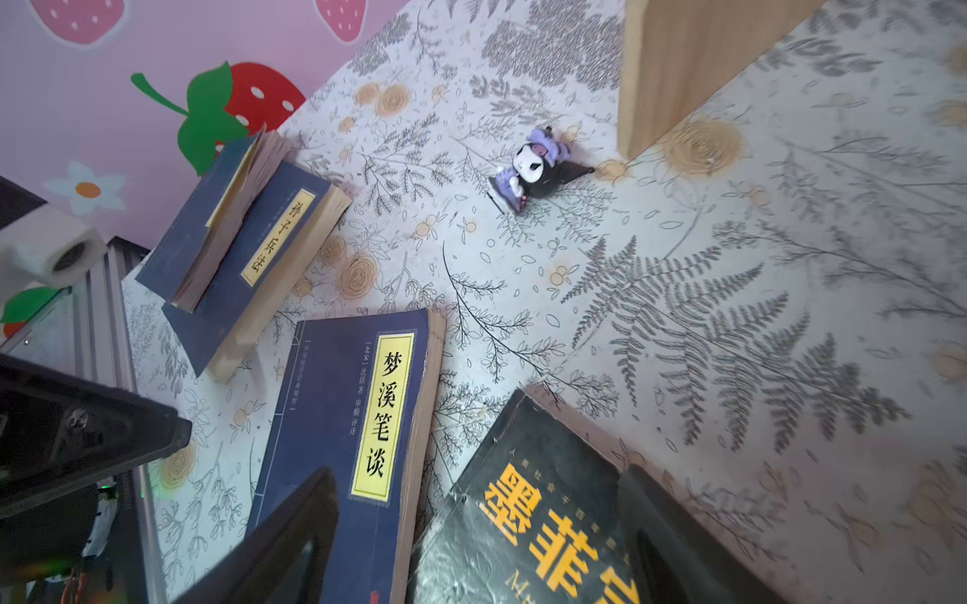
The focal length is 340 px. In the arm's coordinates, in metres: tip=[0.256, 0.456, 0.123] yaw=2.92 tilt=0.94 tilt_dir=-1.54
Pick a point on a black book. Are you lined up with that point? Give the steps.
Black book: pixel (522, 537)
Where the gripper would land, going straight down: (532, 476)
Offset right in the image ≈ -0.008 m
Offset up in the image ≈ -0.025 m
Image right, in the arm's axes = (cos(yaw), sin(yaw)) = (cos(2.92), sin(2.92)) = (-0.976, 0.220)
Image up, in the arm's axes = (-sin(yaw), cos(yaw)) = (-0.220, -0.976)
Move = offset right · image right + offset up · image up = -0.008 · (-0.976, 0.220) + (-0.025) · (-0.220, -0.976) = (0.013, 0.023) m
Target = tip + move = (0.256, 0.456) + (0.013, 0.023) = (0.269, 0.479) m
Distance to move = √(0.013² + 0.023²) = 0.026 m
Lined up (within 0.02 m)? 0.026 ≥ 0.02, so no
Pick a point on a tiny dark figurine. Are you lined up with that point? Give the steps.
Tiny dark figurine: pixel (542, 168)
Where the gripper would land, going straight down: (532, 476)
Offset right in the image ≈ 0.023 m
Offset up in the image ≈ 0.168 m
Image right, in the arm's axes = (cos(yaw), sin(yaw)) = (cos(2.92), sin(2.92)) = (-0.976, 0.220)
Image up, in the arm's axes = (-sin(yaw), cos(yaw)) = (-0.220, -0.976)
Move = offset right · image right + offset up · image up = 0.023 · (-0.976, 0.220) + 0.168 · (-0.220, -0.976) = (-0.059, -0.159) m
Target = tip + move = (0.256, 0.456) + (-0.059, -0.159) = (0.197, 0.297) m
Distance to move = √((-0.059)² + (-0.159)²) = 0.170 m
Lined up (within 0.02 m)? 0.170 ≥ 0.02, so no
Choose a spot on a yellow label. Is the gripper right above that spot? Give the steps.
Yellow label: pixel (394, 347)
Where the gripper would land, going straight down: (532, 476)
Offset right in the image ≈ -0.087 m
Offset up in the image ≈ 0.073 m
Image right, in the arm's axes = (cos(yaw), sin(yaw)) = (cos(2.92), sin(2.92)) = (-0.976, 0.220)
Image up, in the arm's axes = (-sin(yaw), cos(yaw)) = (-0.220, -0.976)
Move = offset right · image right + offset up · image up = -0.087 · (-0.976, 0.220) + 0.073 · (-0.220, -0.976) = (0.069, -0.090) m
Target = tip + move = (0.256, 0.456) + (0.069, -0.090) = (0.325, 0.366) m
Distance to move = √(0.069² + (-0.090)²) = 0.113 m
Lined up (within 0.02 m)? 0.113 ≥ 0.02, so no
